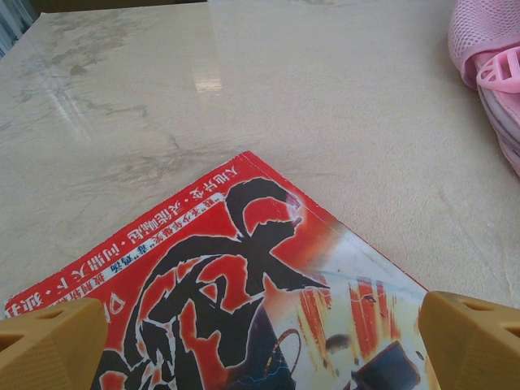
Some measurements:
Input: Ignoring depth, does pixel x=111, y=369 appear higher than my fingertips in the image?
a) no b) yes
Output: a
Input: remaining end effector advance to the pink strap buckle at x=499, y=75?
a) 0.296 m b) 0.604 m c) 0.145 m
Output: c
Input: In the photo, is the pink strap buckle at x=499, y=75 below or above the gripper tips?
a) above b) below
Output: a
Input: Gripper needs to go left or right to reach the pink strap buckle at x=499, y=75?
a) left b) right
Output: b
